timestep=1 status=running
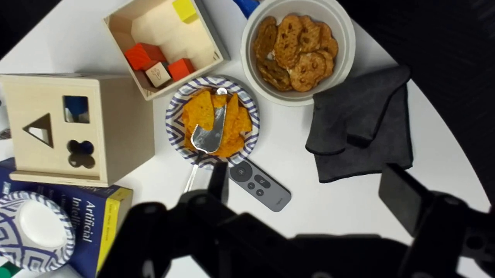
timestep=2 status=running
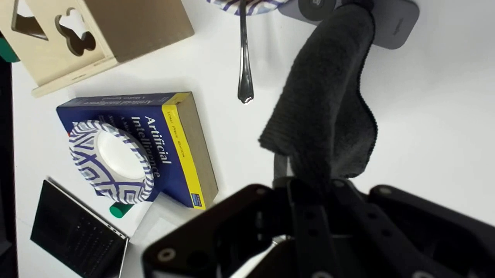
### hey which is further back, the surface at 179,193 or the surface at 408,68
The surface at 179,193.

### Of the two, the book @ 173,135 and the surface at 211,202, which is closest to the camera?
The book @ 173,135.

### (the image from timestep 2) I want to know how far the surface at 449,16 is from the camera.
0.271m.

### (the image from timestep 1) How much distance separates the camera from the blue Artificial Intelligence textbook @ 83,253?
0.520m.

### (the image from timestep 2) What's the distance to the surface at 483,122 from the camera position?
0.306m.

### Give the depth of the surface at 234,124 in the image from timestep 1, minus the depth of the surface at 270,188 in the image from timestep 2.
0.327m.

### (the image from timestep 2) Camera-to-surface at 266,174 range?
0.443m.

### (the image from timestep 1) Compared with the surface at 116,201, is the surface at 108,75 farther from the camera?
Nope.

